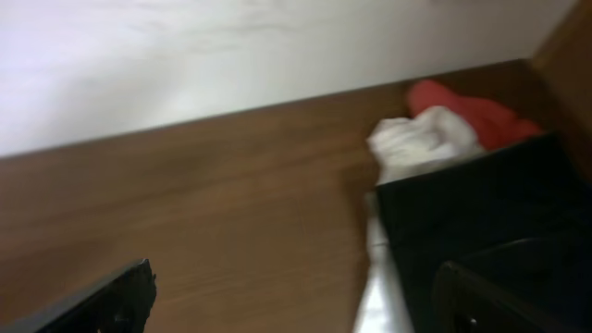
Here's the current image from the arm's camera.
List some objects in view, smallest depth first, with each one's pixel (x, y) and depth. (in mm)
black cloth: [529, 189]; 337 mm
white cloth: [438, 138]; 380 mm
red cloth: [496, 126]; 406 mm

